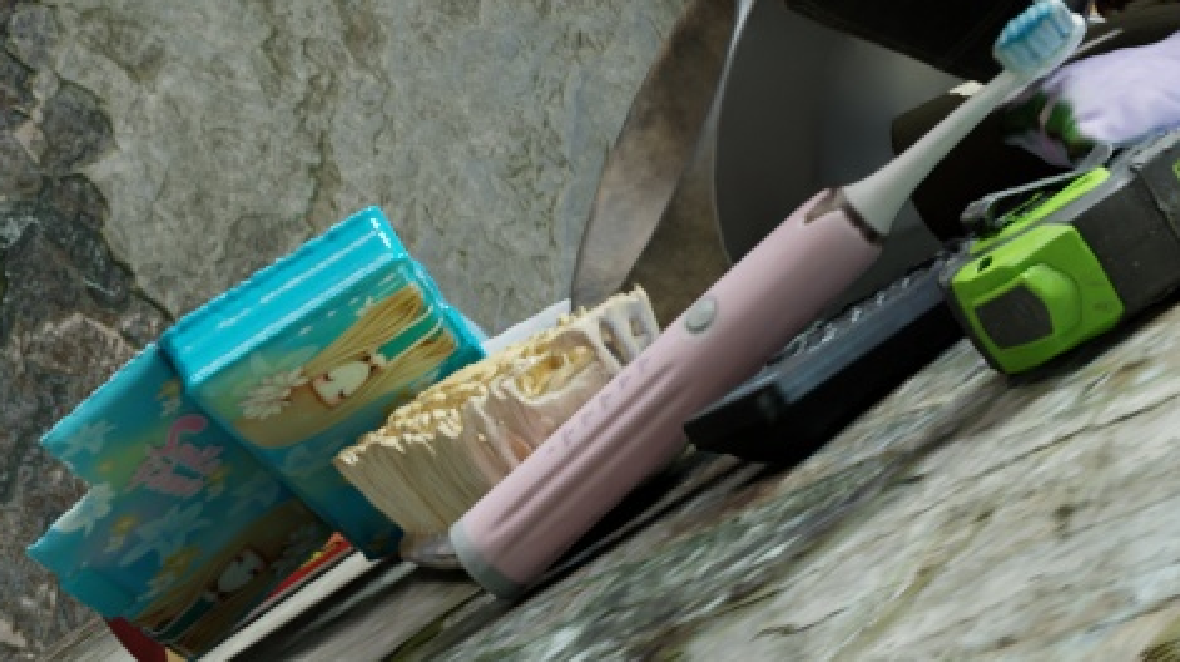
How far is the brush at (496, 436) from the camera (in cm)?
76.9
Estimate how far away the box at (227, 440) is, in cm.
91.1
